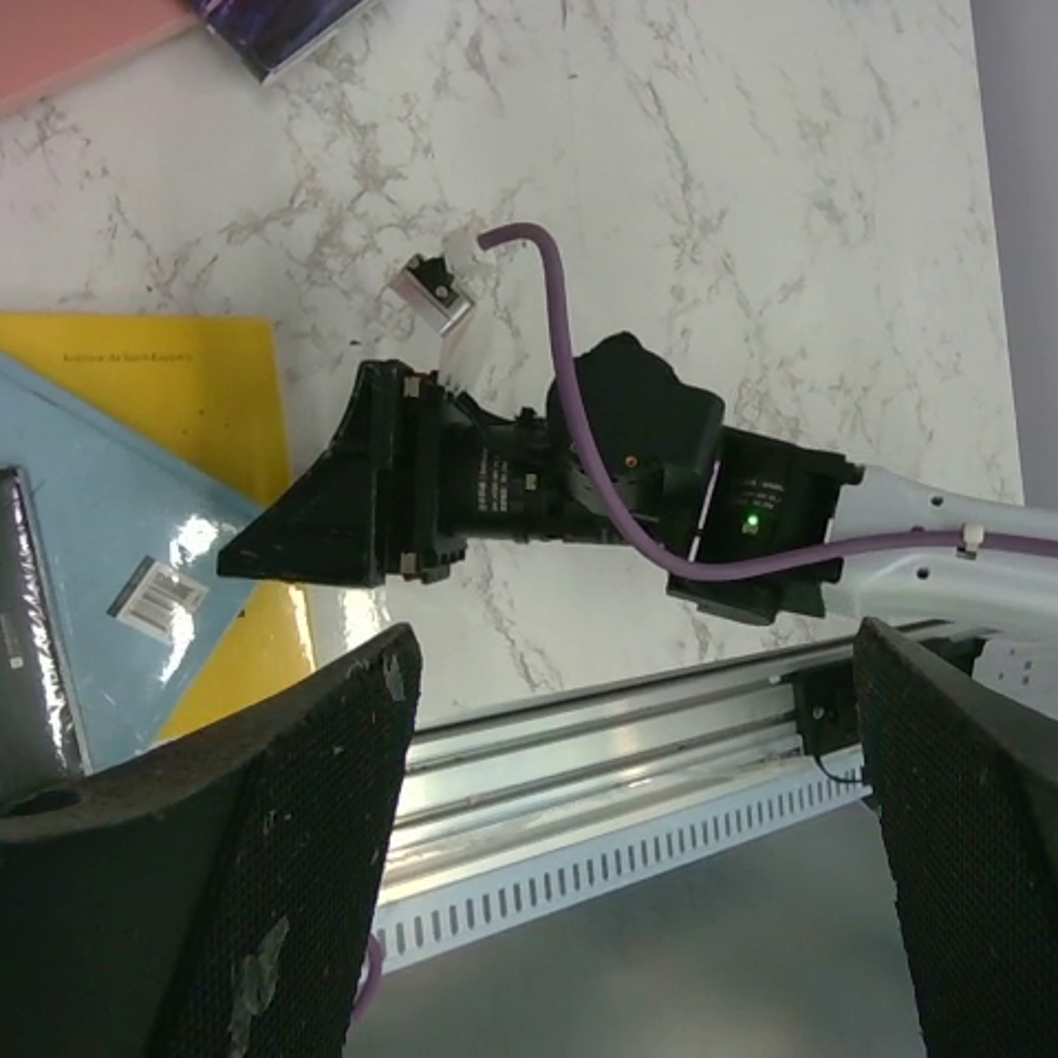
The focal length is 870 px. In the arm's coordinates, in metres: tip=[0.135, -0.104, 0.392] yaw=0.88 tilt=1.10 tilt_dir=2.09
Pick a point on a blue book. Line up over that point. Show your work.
Blue book: at (131, 530)
Spot straight below the gripper: (242, 634)
Gap right in the picture ≈ -0.056 m
Gap up in the picture ≈ 0.051 m
Picture right, in the arm's axes = (cos(yaw), sin(yaw)) = (cos(0.88), sin(0.88)) = (0.637, 0.771)
Picture up, in the arm's axes = (-sin(yaw), cos(yaw)) = (-0.771, 0.637)
Move = gap right * picture right + gap up * picture up = -0.056 * (0.637, 0.771) + 0.051 * (-0.771, 0.637) = (-0.075, -0.011) m
Goal = tip + move = (0.135, -0.104) + (-0.075, -0.011) = (0.060, -0.115) m
Length of the move = sqrt((-0.075)^2 + (-0.011)^2) = 0.076 m
Lined up already (within 0.02 m)? 0.076 >= 0.02, so no
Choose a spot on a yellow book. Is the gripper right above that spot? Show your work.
Yellow book: at (195, 384)
Spot straight below the gripper: (242, 634)
Gap right in the picture ≈ -0.030 m
Gap up in the picture ≈ 0.131 m
Picture right, in the arm's axes = (cos(yaw), sin(yaw)) = (cos(0.88), sin(0.88)) = (0.637, 0.771)
Picture up, in the arm's axes = (-sin(yaw), cos(yaw)) = (-0.771, 0.637)
Move = gap right * picture right + gap up * picture up = -0.030 * (0.637, 0.771) + 0.131 * (-0.771, 0.637) = (-0.120, 0.060) m
Goal = tip + move = (0.135, -0.104) + (-0.120, 0.060) = (0.015, -0.044) m
Length of the move = sqrt((-0.120)^2 + 0.060^2) = 0.134 m
Lined up (within 0.02 m)? 0.134 >= 0.02, so no
